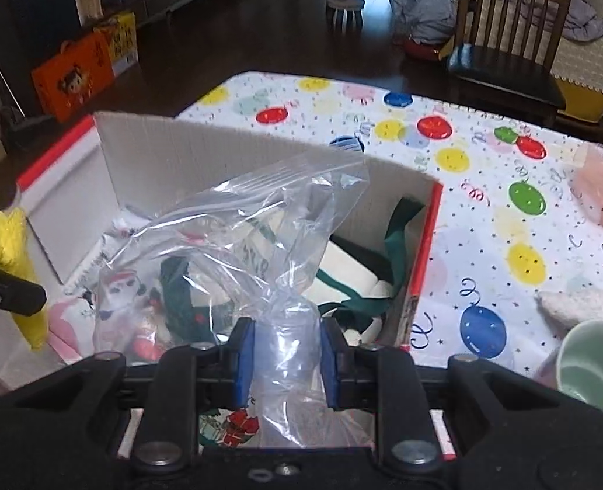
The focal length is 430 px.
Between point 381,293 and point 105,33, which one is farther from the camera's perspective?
point 105,33

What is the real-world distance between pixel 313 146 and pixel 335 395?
20.9 centimetres

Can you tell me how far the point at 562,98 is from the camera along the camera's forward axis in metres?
1.234

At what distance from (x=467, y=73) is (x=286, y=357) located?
1.456m

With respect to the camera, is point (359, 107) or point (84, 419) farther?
point (359, 107)

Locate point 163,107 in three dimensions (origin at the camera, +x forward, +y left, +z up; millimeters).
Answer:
(1957, 667, 662)

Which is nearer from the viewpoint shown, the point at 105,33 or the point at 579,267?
the point at 579,267

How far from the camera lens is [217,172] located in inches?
12.65

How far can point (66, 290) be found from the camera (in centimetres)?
33.0

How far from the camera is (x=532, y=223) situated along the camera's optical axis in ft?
1.268

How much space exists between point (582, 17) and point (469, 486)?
1949mm

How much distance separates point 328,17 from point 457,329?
305.7cm

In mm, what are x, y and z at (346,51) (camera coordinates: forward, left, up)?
(2418, -275, 1151)

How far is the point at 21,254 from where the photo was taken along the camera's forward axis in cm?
18.7

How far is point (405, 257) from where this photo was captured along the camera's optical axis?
283 mm

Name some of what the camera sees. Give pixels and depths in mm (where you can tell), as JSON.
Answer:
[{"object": "wooden chair", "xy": [508, 38], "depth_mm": 1481}, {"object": "clear plastic bag", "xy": [251, 236]}, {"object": "balloon-print tablecloth", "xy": [473, 177], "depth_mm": 431}]

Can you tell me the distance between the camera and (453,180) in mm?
430

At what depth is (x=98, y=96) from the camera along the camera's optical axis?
205.9cm
